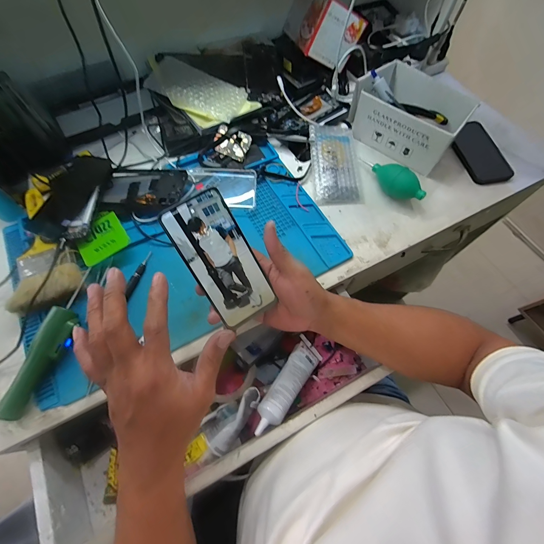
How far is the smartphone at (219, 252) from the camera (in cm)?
33.7
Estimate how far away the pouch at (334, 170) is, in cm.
53.5
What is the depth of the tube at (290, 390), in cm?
43.3
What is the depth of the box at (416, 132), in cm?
53.6
